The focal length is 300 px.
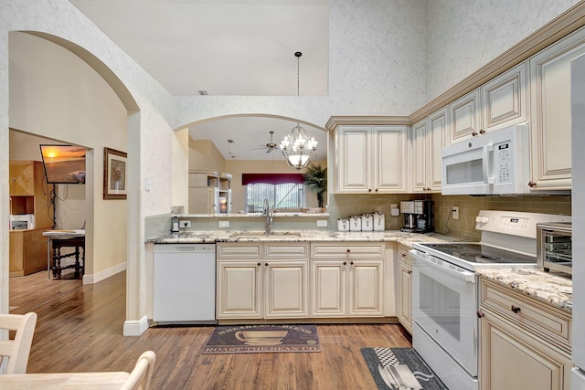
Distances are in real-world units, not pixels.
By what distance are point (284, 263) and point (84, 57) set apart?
2.35m

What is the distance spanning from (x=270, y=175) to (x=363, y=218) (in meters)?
7.29

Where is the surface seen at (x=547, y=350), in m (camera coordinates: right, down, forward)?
(1.05, 0.64, 1.24)

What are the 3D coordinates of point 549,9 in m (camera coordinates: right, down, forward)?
(1.67, -1.20, 1.96)

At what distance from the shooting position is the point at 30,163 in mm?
5359

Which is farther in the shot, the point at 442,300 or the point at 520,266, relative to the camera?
the point at 442,300

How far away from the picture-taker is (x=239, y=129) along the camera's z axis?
7.96 meters

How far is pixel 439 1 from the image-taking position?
127 inches

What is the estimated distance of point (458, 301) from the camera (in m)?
1.83

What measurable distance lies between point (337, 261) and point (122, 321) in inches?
90.4

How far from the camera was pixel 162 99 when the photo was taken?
3273 mm

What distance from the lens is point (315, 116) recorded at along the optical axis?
3.52 meters

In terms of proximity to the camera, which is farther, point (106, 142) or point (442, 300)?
point (106, 142)

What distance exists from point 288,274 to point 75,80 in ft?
13.6

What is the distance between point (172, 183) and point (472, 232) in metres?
3.14

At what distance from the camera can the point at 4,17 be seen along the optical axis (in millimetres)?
1489

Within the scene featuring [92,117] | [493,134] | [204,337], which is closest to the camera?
[493,134]

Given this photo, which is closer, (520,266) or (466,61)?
(520,266)

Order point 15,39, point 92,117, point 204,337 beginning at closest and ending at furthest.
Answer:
point 204,337, point 15,39, point 92,117

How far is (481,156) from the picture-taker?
2006 mm

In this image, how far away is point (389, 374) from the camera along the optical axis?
2154mm

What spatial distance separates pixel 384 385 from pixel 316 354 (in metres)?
0.58

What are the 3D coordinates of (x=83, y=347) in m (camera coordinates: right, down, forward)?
(-1.77, 1.29, 2.56)
